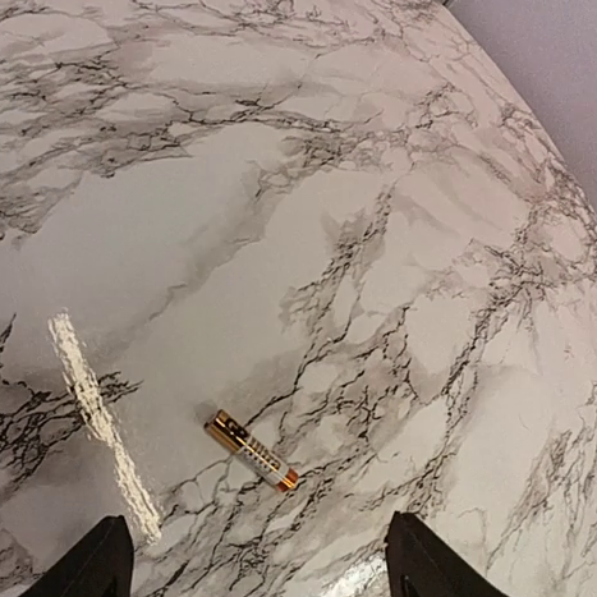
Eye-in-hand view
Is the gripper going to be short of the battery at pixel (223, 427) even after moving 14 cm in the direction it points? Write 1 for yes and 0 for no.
0
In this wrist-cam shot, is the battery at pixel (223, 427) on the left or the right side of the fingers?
left
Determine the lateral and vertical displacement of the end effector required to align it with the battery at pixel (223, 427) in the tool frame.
1.4 cm to the left, 2.1 cm down
